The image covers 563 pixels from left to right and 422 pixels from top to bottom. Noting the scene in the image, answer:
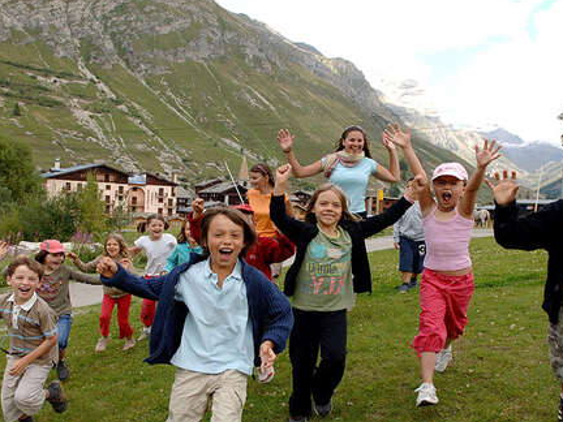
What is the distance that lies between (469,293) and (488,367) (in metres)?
1.48

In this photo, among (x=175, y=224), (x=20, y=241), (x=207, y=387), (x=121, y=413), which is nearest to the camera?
(x=207, y=387)

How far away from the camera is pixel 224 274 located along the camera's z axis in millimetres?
4076

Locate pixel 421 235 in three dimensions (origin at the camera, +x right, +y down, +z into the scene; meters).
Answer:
(3.27, 0.56, 11.47)

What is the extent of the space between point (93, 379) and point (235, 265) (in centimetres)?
473

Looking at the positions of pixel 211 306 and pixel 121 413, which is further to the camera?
pixel 121 413

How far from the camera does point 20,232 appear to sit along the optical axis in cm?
2769

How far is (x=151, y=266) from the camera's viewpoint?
9.72 m

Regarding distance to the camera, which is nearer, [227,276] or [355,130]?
[227,276]

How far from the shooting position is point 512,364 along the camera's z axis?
6.44 m

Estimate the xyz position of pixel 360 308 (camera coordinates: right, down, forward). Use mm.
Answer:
(1633, 2017, 10172)

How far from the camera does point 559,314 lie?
428 cm

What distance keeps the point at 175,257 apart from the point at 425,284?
15.3 feet

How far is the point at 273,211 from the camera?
5195 mm

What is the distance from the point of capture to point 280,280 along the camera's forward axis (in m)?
16.6

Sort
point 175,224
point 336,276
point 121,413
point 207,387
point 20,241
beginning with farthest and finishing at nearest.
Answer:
point 175,224
point 20,241
point 121,413
point 336,276
point 207,387

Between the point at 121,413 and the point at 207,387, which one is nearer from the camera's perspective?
the point at 207,387

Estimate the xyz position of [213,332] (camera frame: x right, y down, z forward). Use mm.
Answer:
(-555, 986, 3931)

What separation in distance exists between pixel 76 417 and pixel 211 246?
3659mm

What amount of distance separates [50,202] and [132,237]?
12.0 m

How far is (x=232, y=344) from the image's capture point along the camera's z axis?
3.95 metres

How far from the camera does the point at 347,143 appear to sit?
22.3 feet

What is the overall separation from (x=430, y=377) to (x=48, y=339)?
13.8 ft
